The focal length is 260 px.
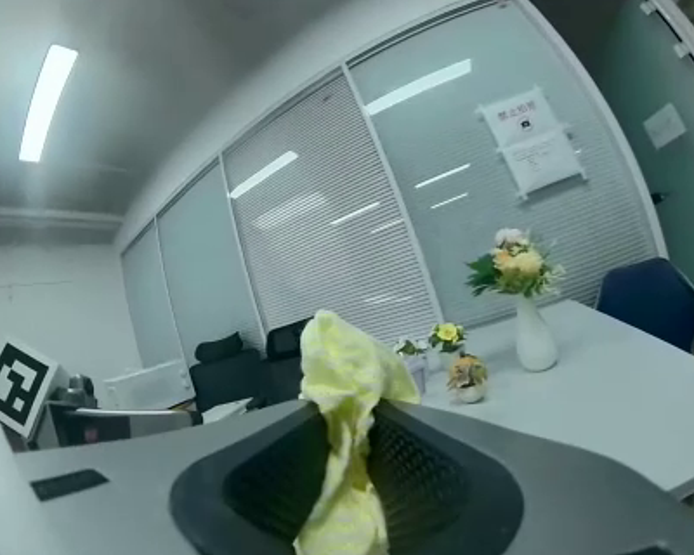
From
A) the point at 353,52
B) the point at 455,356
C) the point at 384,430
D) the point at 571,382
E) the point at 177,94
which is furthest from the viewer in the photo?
the point at 177,94

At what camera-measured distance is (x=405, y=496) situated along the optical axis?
0.078 meters

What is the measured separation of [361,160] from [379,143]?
133 millimetres

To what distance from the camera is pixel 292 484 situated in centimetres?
7.6

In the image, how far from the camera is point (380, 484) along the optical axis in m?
0.094

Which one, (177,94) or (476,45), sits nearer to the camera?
(476,45)

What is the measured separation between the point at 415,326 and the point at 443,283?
0.257 metres

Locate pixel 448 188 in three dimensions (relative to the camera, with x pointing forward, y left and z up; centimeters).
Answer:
(118.3, -49.3, 43.3)

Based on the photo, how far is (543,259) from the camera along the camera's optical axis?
53.2cm

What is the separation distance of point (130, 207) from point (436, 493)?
369.4 centimetres

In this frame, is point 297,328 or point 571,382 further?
point 297,328

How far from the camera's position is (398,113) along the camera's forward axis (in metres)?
1.258

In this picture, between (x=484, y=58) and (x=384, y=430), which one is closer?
(x=384, y=430)

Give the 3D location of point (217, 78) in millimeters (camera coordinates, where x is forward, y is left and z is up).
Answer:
(1728, 1081, 1649)

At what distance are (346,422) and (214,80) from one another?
8.546 feet

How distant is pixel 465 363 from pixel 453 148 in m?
1.045

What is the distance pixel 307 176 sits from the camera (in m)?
1.505

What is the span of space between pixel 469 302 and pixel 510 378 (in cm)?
63.2

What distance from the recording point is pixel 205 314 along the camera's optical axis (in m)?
1.973

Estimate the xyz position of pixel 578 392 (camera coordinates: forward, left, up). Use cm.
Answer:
(39.6, -45.9, -23.3)

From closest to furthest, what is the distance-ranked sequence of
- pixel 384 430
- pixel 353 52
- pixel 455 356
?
pixel 384 430 < pixel 455 356 < pixel 353 52

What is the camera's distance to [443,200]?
119.8 centimetres

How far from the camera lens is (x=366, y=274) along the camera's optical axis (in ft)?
4.508
